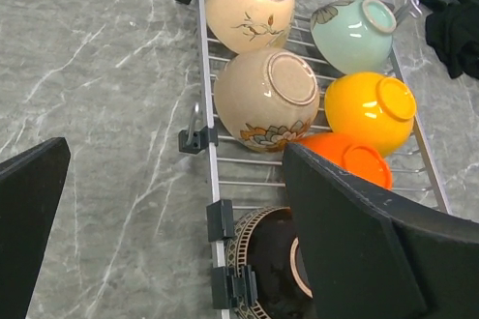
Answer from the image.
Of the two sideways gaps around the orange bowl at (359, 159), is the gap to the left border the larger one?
yes
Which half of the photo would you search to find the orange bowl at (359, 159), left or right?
right
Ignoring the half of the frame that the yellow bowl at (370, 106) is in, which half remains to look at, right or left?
left
